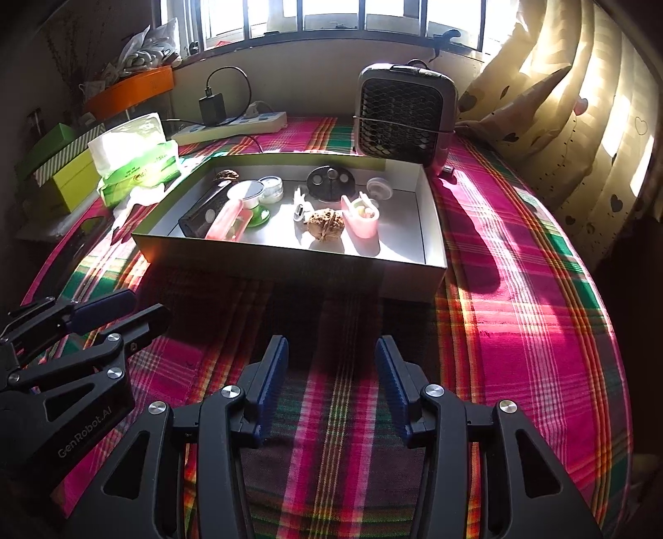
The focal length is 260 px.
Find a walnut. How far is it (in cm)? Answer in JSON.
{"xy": [325, 223], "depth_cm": 18.4}
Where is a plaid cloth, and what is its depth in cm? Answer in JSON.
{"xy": [516, 324], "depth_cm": 14.7}
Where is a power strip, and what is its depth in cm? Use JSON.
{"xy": [270, 122], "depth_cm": 39.2}
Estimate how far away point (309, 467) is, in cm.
10.0
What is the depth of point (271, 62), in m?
0.429
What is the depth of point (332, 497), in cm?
8.9
